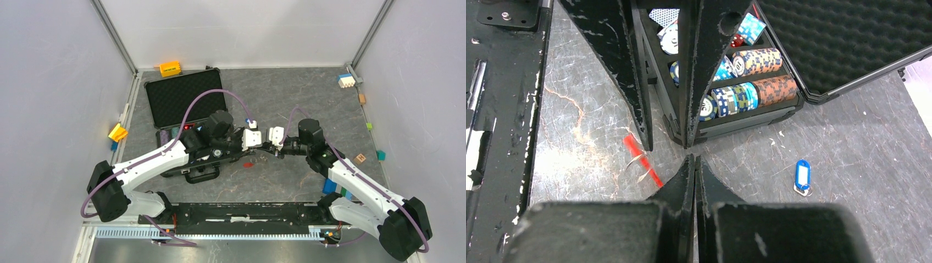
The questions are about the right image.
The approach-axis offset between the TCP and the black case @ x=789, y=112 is 6.6 inches.
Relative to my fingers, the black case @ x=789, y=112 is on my right.
